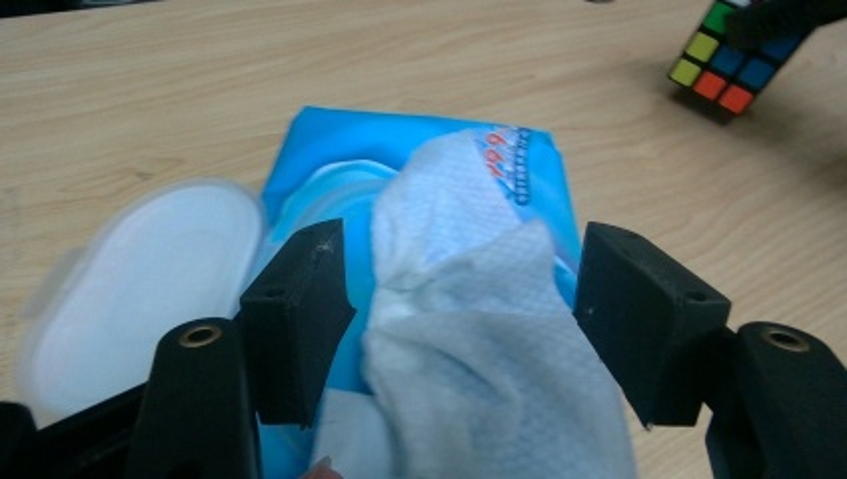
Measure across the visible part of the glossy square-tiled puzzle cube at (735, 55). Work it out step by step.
Real size ≈ 5.1 cm
Edge pixels: (698, 32), (771, 77)
Apparent size = sqrt((771 - 698)^2 + (77 - 32)^2) = 86 px
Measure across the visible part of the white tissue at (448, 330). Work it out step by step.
Real size ≈ 6.2 cm
Edge pixels: (365, 352), (562, 300)
Apparent size = sqrt((562 - 365)^2 + (352 - 300)^2) = 204 px
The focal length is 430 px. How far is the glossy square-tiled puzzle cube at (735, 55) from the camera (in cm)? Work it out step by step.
Depth = focal length * real size / apparent size = 430 * 5.1 / 86 = 25.5 cm
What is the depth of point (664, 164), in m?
0.276
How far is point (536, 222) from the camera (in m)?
0.141
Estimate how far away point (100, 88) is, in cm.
28.0
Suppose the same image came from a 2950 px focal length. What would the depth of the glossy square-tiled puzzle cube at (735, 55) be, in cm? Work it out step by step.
Depth = focal length * real size / apparent size = 2950 * 5.1 / 86 = 174.9 cm
